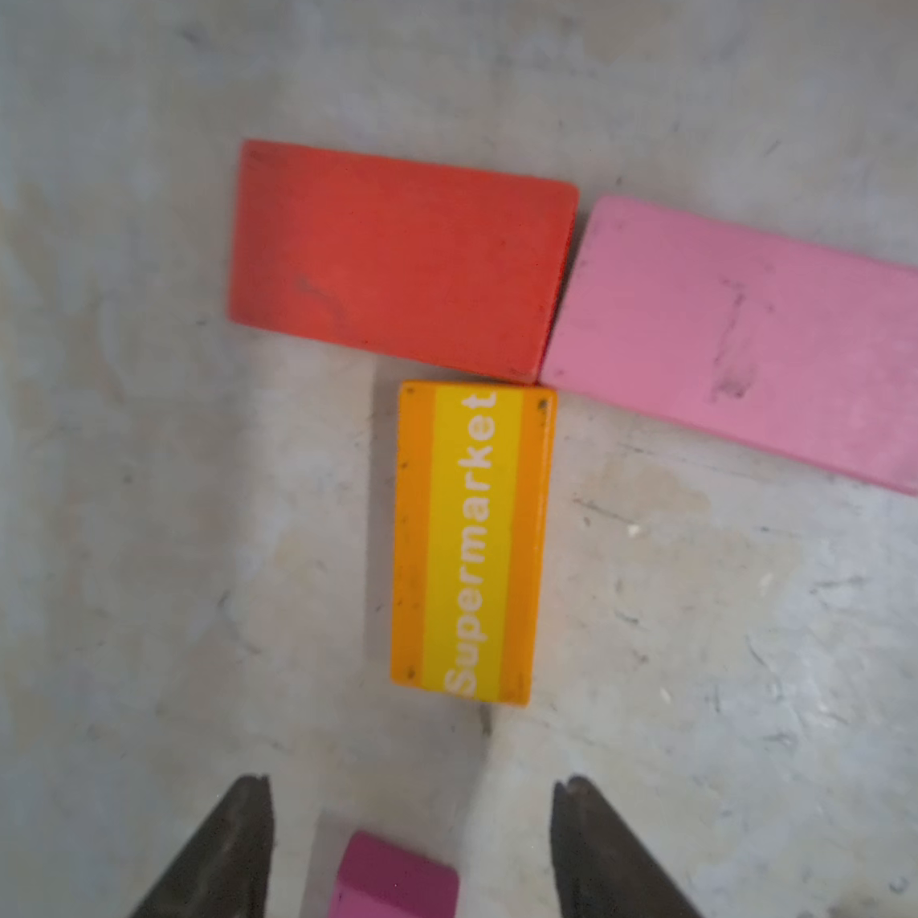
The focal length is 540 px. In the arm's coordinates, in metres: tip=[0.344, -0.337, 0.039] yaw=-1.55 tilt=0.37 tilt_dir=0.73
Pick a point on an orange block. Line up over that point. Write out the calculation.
Orange block: pixel (471, 544)
Spot straight below the gripper: (421, 701)
Gap right in the picture: about 0.012 m
Gap up in the picture: about 0.040 m
Picture right, in the arm's axes = (cos(yaw), sin(yaw)) = (cos(-1.55), sin(-1.55)) = (0.021, -1.000)
Picture up, in the arm's axes = (-sin(yaw), cos(yaw)) = (1.000, 0.021)
Move = gap right * picture right + gap up * picture up = 0.012 * (0.021, -1.000) + 0.040 * (1.000, 0.021) = (0.040, -0.011) m
Target = tip + move = (0.344, -0.337) + (0.040, -0.011) = (0.384, -0.348) m
Distance to move = sqrt(0.040^2 + (-0.011)^2) = 0.041 m
Already lined up (within 0.02 m)? 0.041 >= 0.02, so no
